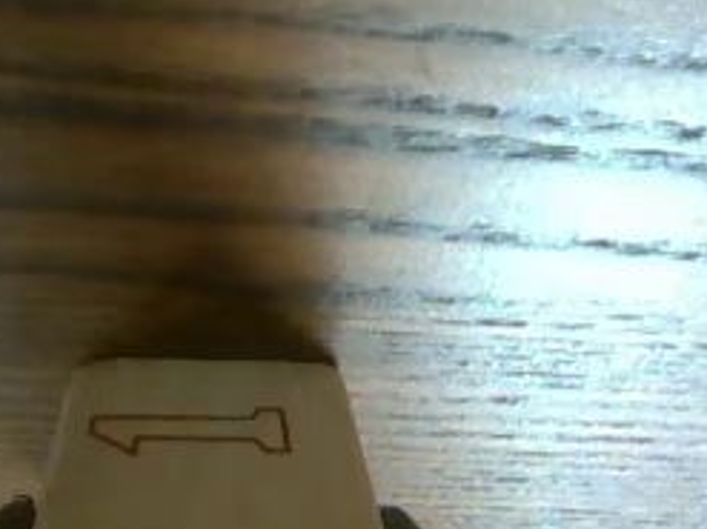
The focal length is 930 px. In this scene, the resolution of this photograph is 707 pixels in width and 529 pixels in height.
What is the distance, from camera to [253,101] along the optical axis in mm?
80

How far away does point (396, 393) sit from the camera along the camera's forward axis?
0.108 meters

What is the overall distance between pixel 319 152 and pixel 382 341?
1.03 inches

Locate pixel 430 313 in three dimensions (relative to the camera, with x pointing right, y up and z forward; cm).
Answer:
(0.8, -0.5, 10.1)

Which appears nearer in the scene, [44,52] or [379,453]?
[44,52]

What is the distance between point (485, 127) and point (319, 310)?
1.03 inches

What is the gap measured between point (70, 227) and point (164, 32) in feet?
0.075

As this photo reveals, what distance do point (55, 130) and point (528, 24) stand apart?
0.041 m

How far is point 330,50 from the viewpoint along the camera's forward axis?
0.078m

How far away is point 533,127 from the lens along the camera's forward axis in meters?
0.086

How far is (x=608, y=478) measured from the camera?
124 millimetres

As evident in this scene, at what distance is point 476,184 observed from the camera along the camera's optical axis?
0.090 meters

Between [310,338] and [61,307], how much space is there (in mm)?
27

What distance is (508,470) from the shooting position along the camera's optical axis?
12.1cm

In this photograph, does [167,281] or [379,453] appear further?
[379,453]

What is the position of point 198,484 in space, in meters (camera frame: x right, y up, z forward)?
(-0.014, -0.019, 0.082)

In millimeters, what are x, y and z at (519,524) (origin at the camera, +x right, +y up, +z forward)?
(21, -34, 129)

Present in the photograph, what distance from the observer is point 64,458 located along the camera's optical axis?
0.083 m

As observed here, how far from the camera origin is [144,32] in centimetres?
7.5

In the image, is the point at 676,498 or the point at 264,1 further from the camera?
the point at 676,498

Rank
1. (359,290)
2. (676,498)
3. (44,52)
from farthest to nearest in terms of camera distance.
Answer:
1. (676,498)
2. (359,290)
3. (44,52)

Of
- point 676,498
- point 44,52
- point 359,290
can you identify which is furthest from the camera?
point 676,498
